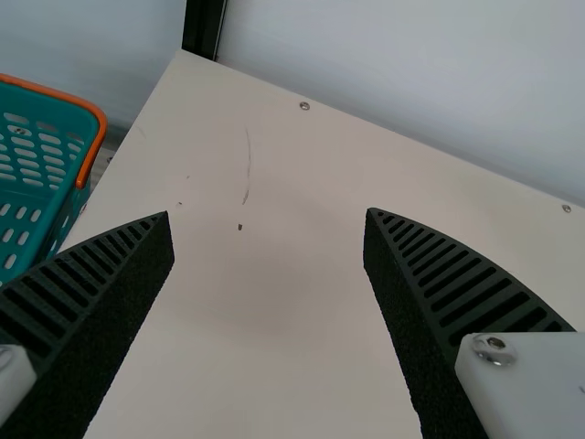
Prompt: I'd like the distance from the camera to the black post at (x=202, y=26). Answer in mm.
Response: roughly 413 millimetres

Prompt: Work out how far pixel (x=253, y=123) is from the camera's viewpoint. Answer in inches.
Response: roughly 16.2 inches

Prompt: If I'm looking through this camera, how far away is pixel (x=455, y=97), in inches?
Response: roughly 19.8 inches

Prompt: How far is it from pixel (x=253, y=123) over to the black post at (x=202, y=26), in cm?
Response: roughly 12.8 centimetres

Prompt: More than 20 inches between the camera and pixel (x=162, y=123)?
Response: no

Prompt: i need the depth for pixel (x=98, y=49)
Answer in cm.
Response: roughly 49.0 centimetres

